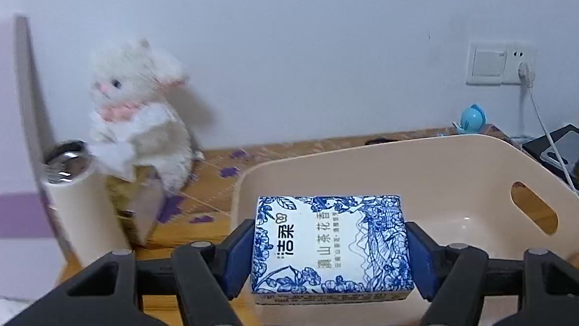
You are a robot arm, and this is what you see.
Suppose the image is cut in two down the middle and only the right piece is saved. Is the plush lamb in the saved piece? Format: JSON

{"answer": "no"}

Would moving the gripper rightward in the image take it from the plush lamb toward the blue-and-white tissue pack? Format: JSON

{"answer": "yes"}

For an observer way out past the blue-and-white tissue pack and the plush lamb, facing the camera, which would be the foreground object, the blue-and-white tissue pack or the plush lamb? Format: JSON

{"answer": "the plush lamb"}

Counting pixel rows from the top of the image, which of the plush lamb or the blue-and-white tissue pack has the higher row index? Format: JSON

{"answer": "the blue-and-white tissue pack"}

